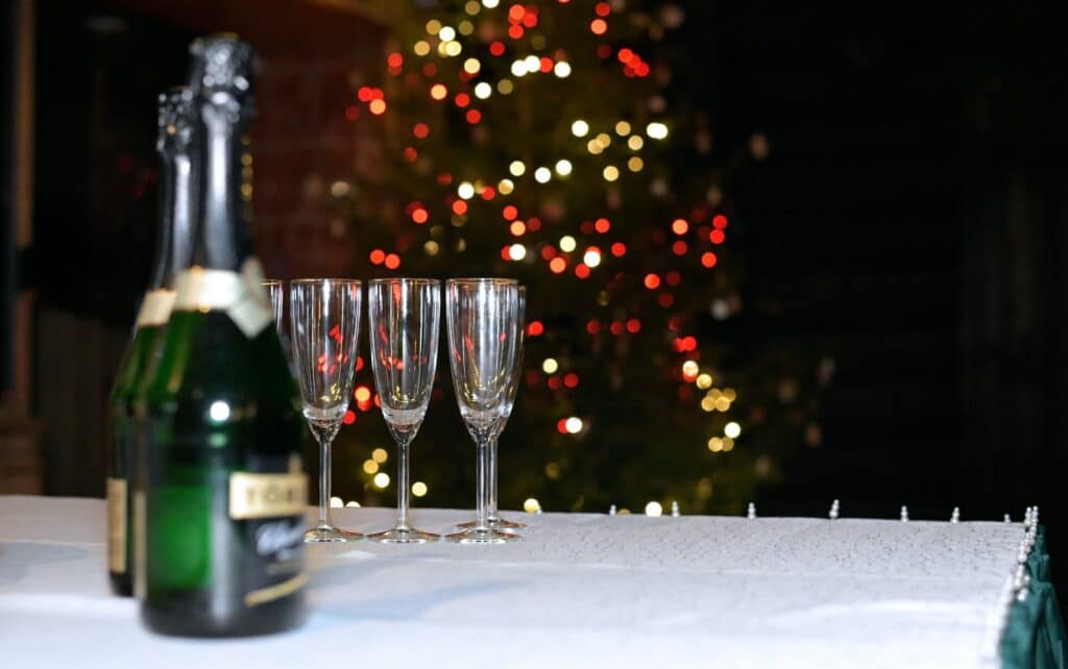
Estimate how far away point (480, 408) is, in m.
1.042
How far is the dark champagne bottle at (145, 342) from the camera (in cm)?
78.3
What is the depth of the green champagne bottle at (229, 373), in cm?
64.2
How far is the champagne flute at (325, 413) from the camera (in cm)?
104.0
